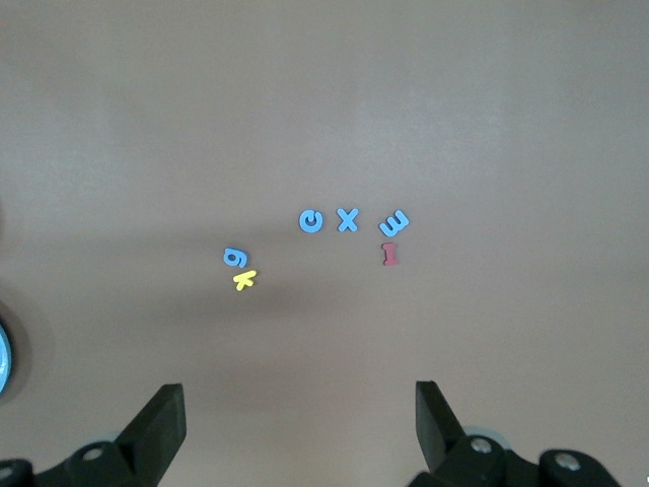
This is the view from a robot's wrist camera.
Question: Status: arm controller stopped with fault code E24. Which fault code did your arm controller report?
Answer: The arm controller reported fault code E24.

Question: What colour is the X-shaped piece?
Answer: The X-shaped piece is blue.

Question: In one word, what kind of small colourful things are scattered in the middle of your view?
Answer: Letters

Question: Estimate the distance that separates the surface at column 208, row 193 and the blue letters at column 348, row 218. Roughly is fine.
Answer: 20 cm.

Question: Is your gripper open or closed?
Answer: My gripper is open.

